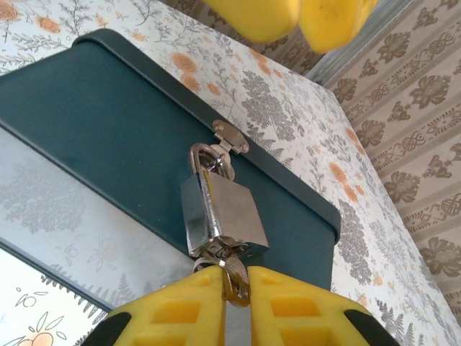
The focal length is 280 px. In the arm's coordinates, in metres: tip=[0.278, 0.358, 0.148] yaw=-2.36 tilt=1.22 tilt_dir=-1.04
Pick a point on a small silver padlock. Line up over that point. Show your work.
Small silver padlock: at (227, 216)
Spot straight below the gripper: (236, 280)
Offset right in the image ≈ -0.012 m
Offset up in the image ≈ 0.015 m
Image right, in the arm's axes = (cos(yaw), sin(yaw)) = (cos(-2.36), sin(-2.36)) = (-0.710, -0.704)
Image up, in the arm's axes = (-sin(yaw), cos(yaw)) = (0.704, -0.710)
Move = offset right · image right + offset up · image up = -0.012 · (-0.710, -0.704) + 0.015 · (0.704, -0.710) = (0.019, -0.002) m
Target = tip + move = (0.278, 0.358) + (0.019, -0.002) = (0.297, 0.356) m
Length of the move = √(0.019² + (-0.002)²) = 0.019 m
Lined up before moving (within 0.02 m)? 0.019 < 0.02, so yes
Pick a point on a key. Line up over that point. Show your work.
Key: at (235, 277)
Spot straight below the gripper: (236, 280)
Offset right in the image ≈ -0.005 m
Offset up in the image ≈ -0.002 m
Image right, in the arm's axes = (cos(yaw), sin(yaw)) = (cos(-2.36), sin(-2.36)) = (-0.710, -0.704)
Image up, in the arm's axes = (-sin(yaw), cos(yaw)) = (0.704, -0.710)
Move = offset right · image right + offset up · image up = -0.005 · (-0.710, -0.704) + (-0.002) · (0.704, -0.710) = (0.002, 0.005) m
Target = tip + move = (0.278, 0.358) + (0.002, 0.005) = (0.280, 0.363) m
Length of the move = √(0.002² + 0.005²) = 0.005 m
Lined up before moving (within 0.02 m)? 0.005 < 0.02, so yes
